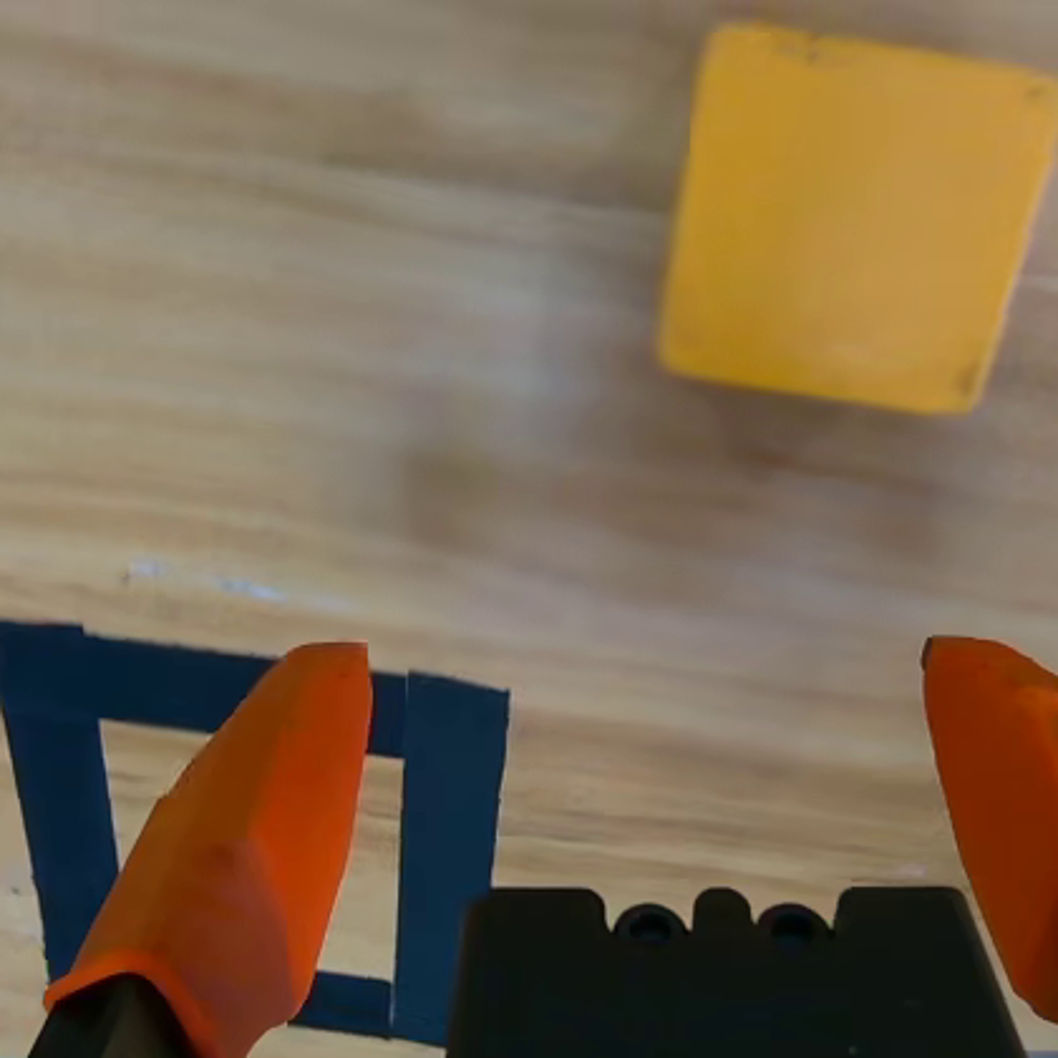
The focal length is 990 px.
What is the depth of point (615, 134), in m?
0.14
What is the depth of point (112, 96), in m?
0.15
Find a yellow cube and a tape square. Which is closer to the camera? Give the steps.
Yellow cube: pixel (862, 217), depth ≈ 14.7 cm
Tape square: pixel (454, 827), depth ≈ 20.5 cm
Compare the depths: 14.7 < 20.5
Closer: yellow cube
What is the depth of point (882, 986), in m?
0.07
